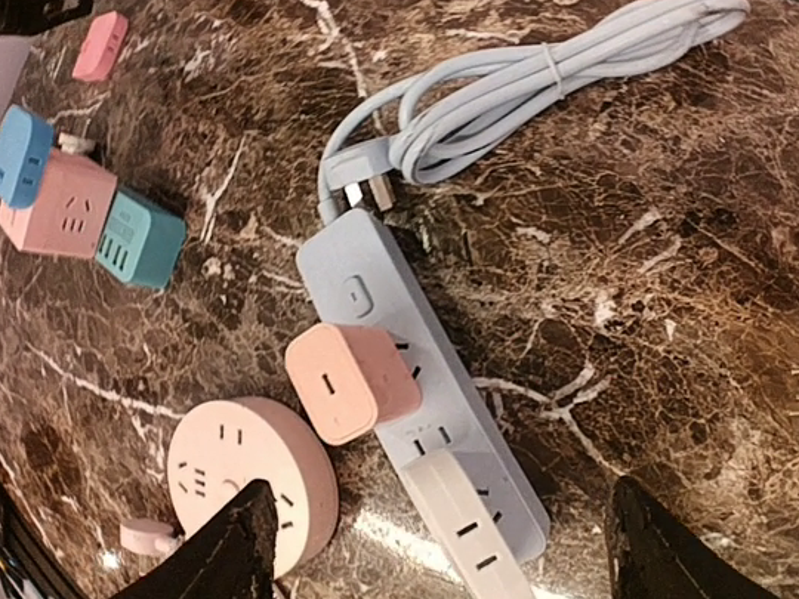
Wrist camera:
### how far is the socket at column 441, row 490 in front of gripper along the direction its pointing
~4 cm.

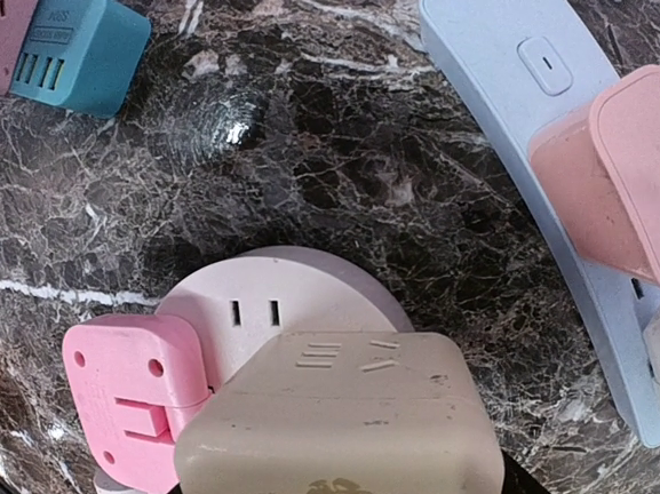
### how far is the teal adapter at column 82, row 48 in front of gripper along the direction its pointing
~7 cm.

